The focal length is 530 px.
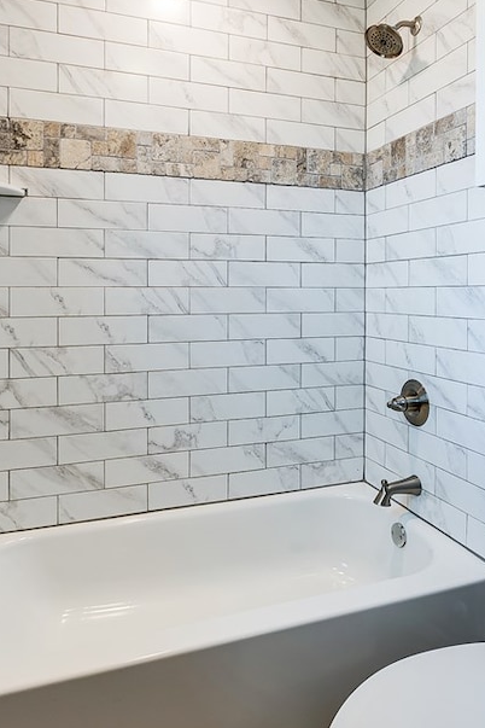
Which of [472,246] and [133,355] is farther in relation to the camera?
[133,355]

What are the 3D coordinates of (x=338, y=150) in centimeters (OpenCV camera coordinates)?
(42, -94, 219)

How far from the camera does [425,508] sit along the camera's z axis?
6.61ft

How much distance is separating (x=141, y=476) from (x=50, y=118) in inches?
54.0

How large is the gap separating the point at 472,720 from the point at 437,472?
0.90 metres

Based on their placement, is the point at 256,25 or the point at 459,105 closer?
the point at 459,105

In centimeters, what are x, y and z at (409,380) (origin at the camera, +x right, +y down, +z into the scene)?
(65, 5, 204)

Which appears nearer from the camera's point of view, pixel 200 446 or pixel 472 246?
pixel 472 246

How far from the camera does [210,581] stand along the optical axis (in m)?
2.19

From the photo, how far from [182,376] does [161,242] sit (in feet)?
1.74

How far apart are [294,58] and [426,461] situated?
67.0 inches

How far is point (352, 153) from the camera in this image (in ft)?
7.26

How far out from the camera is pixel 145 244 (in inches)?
78.2

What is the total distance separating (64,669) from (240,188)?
64.0 inches

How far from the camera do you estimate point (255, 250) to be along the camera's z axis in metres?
2.13

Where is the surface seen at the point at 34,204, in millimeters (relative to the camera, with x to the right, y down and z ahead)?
(-742, -575, 1849)

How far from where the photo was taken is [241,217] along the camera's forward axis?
2085 millimetres

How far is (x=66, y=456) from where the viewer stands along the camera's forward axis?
203cm

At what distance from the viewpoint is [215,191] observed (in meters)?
2.04

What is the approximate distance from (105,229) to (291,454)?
46.8 inches

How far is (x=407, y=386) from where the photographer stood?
2.03 meters
